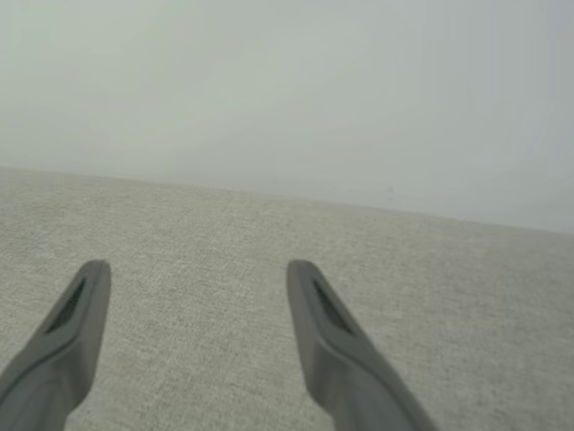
| depth reading for the spot at column 270, row 156 | 20.6 inches |
| sensor-to-spot at column 228, row 169 distance | 21.3 inches |
| d(the pale wall at column 252, row 41, the spot at column 129, row 313) | 13.9 inches |
| the pale wall at column 252, row 41 camera depth | 18.7 inches |
| farther item, the spot at column 34, row 32 vs the spot at column 129, row 313 | the spot at column 34, row 32 |
| sensor-to-spot at column 360, row 28 distance | 17.6 inches |
| range the spot at column 34, row 32 to the spot at column 472, row 145 | 20.7 inches |
